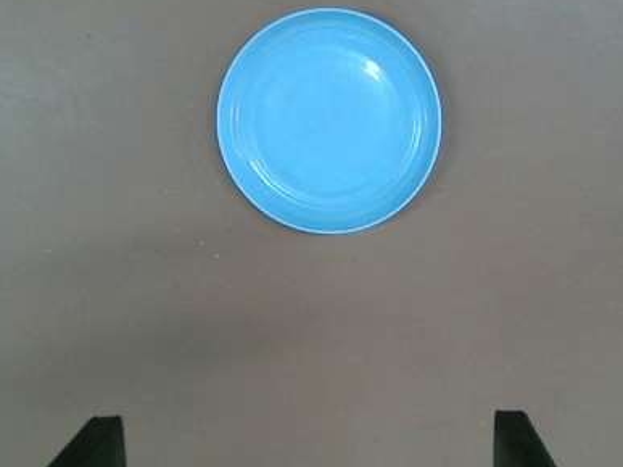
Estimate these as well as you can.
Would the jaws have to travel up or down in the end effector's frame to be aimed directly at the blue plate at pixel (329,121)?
Move up.
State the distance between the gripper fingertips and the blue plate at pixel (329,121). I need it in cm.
The gap is 41.9 centimetres.
